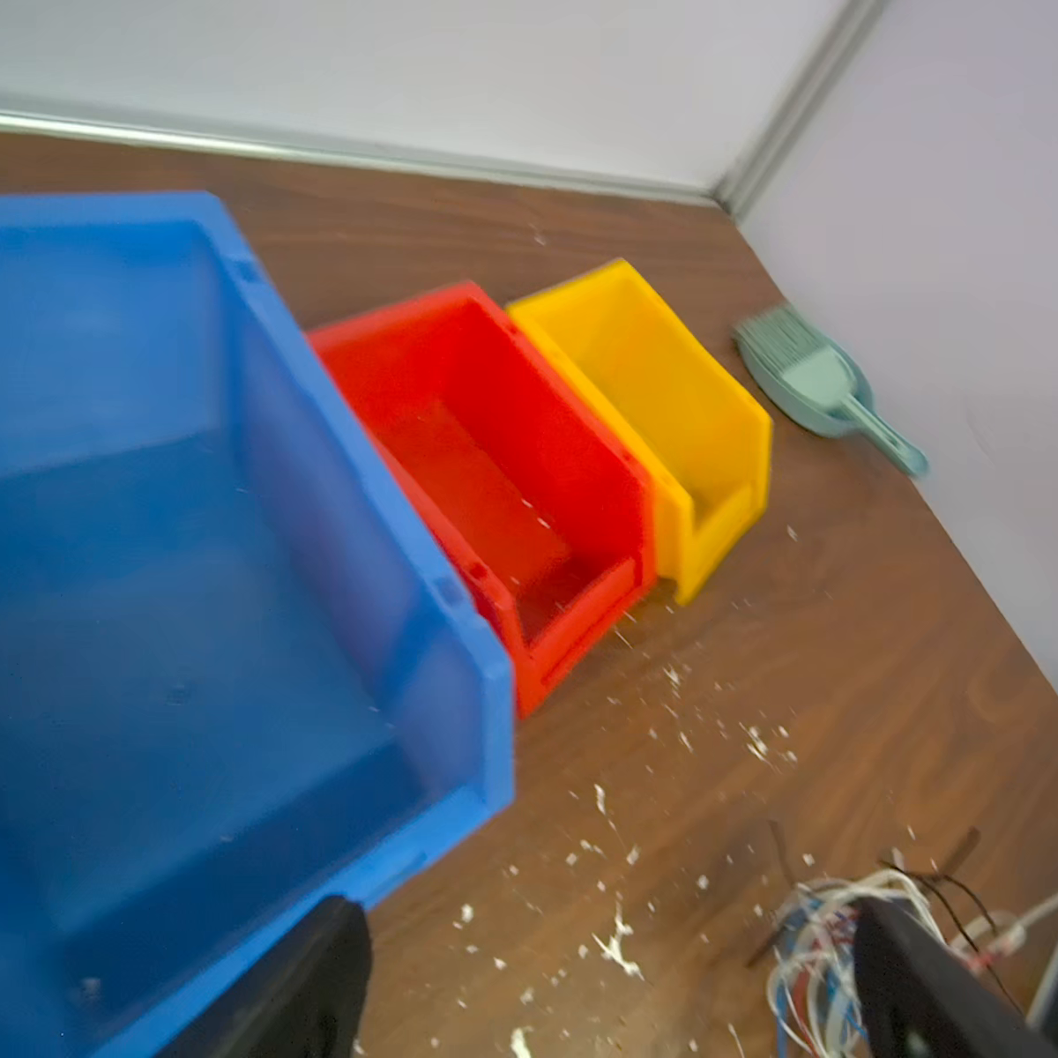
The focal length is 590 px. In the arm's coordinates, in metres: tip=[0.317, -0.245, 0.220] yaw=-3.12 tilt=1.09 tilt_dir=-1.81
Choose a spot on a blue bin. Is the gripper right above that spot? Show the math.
Blue bin: at (28, 551)
Going straight down, the gripper lands at: (391, 953)
Error right in the picture ~ -0.172 m
Error up in the picture ~ 0.133 m
Picture right, in the arm's axes = (cos(yaw), sin(yaw)) = (cos(-3.12), sin(-3.12)) = (-1.000, -0.022)
Picture up, in the arm's axes = (-sin(yaw), cos(yaw)) = (0.022, -1.000)
Move = error right * picture right + error up * picture up = -0.172 * (-1.000, -0.022) + 0.133 * (0.022, -1.000) = (0.175, -0.129) m
New position = tip + move = (0.317, -0.245) + (0.175, -0.129) = (0.492, -0.374) m
Distance to move = sqrt(0.175**2 + (-0.129)**2) = 0.217 m
Lined up (within 0.02 m)? 0.217 >= 0.02, so no
